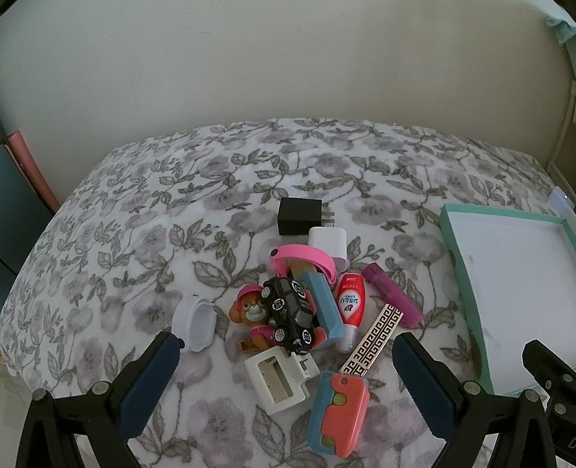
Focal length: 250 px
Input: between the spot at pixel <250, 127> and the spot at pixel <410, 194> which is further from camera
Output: spot at pixel <250, 127>
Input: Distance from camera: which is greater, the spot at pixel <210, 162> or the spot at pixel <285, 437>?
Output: spot at pixel <210, 162>
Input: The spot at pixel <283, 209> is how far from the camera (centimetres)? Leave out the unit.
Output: 30
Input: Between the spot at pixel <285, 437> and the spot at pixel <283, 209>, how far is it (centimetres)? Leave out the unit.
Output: 24
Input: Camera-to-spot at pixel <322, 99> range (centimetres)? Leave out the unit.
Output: 52
